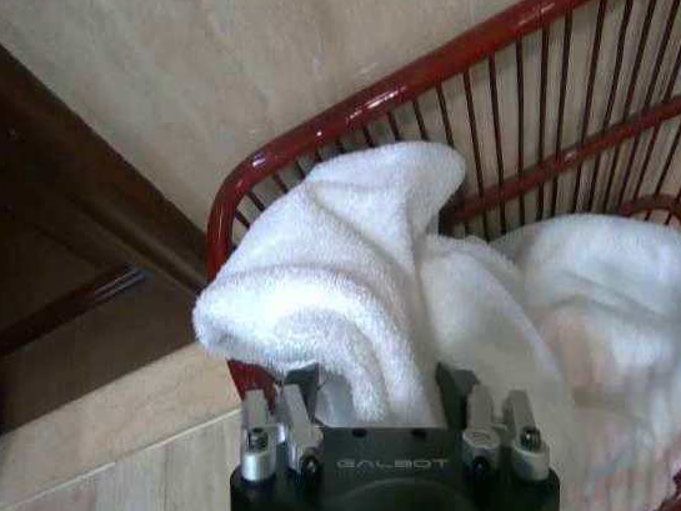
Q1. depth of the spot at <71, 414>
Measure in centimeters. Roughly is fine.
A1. 81

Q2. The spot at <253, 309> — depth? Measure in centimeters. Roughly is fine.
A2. 20

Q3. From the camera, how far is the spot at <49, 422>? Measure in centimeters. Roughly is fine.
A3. 82

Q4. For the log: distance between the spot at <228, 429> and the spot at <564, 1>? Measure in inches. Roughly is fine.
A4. 26

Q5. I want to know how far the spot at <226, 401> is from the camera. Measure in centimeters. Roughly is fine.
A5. 71

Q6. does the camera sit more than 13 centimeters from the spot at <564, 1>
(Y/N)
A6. Y.

